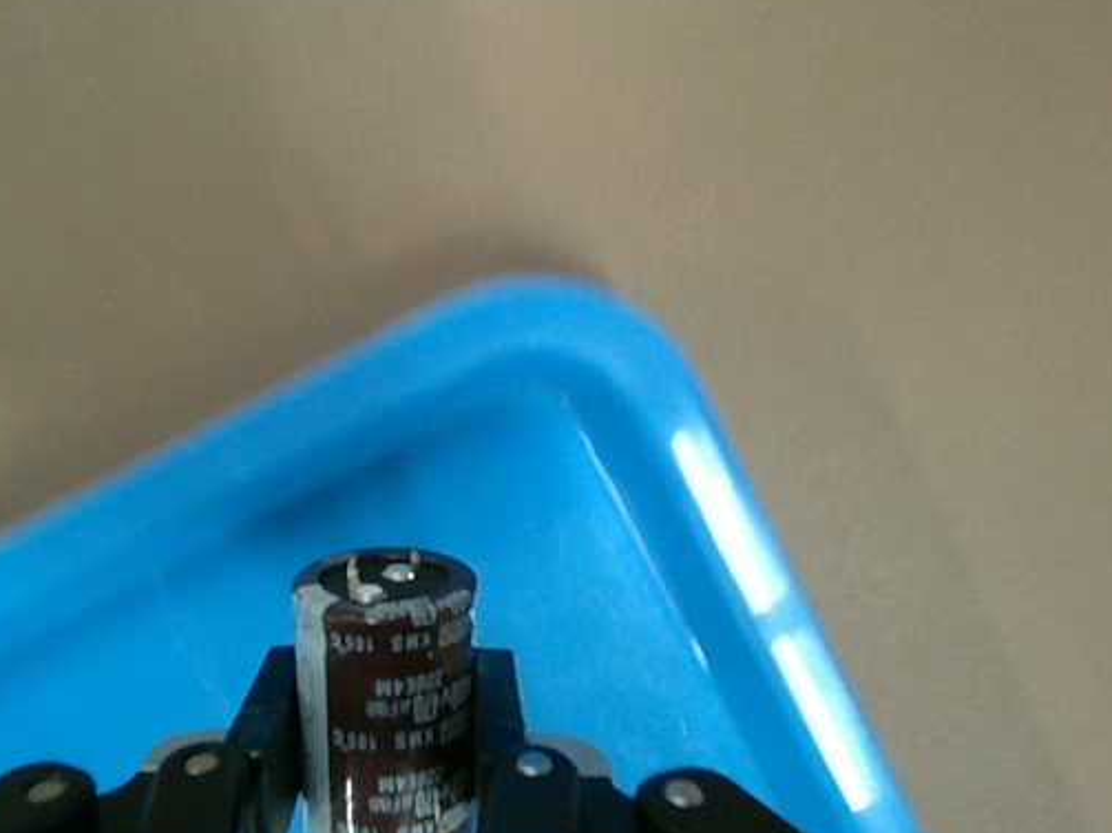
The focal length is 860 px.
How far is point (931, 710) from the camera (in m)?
0.208
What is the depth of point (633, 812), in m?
0.113
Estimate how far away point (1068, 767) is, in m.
0.208
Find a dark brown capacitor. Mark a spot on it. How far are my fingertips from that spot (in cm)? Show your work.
Where the fingertips would meet: pixel (388, 728), depth ≈ 16.4 cm
Dark brown capacitor: pixel (385, 716), depth ≈ 12.8 cm
Ahead = object depth - fingertip depth = 12.8 - 16.4 = -3.6 cm
Right of the fingertips ≈ 0.2 cm
Down from the fingertips ≈ -1.6 cm
Total distance = sqrt(ahead^2 + right^2 + down^2) = sqrt((-3.6)^2 + 0.2^2 + (-1.6)^2) = 3.9 cm
